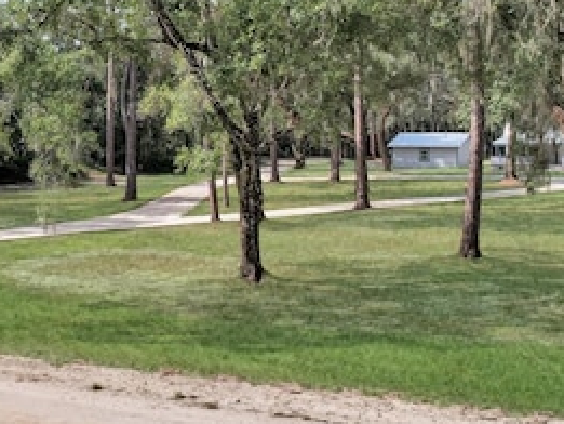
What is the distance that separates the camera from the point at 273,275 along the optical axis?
1636 cm

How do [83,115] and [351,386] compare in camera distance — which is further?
[83,115]

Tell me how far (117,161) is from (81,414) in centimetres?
5421

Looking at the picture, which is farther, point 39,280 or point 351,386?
point 39,280

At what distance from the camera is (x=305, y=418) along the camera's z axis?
803 cm

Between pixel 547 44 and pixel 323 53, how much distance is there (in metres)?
3.12

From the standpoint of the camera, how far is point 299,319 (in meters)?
12.6

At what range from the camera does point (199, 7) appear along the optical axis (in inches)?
537

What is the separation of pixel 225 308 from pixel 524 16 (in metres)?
5.99

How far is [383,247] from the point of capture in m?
21.0

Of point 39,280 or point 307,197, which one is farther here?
point 307,197

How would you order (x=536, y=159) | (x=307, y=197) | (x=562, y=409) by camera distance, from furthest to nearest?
(x=307, y=197) > (x=536, y=159) > (x=562, y=409)

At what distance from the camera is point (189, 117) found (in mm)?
15100

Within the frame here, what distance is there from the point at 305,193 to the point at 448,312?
25255 mm

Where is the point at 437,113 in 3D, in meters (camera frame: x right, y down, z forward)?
(13.00, -8.43, 79.77)

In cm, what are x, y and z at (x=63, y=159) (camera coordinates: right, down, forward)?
(-318, -76, 1307)

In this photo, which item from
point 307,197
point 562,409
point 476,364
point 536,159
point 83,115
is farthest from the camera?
point 307,197

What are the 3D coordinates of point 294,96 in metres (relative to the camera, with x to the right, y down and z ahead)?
(0.19, -1.79, 14.17)

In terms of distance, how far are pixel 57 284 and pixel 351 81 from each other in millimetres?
5955

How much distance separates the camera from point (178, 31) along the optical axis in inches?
536

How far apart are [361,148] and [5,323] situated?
18.9 metres

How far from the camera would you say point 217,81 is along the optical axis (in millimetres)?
12764

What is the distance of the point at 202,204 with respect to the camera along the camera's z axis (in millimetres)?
34024
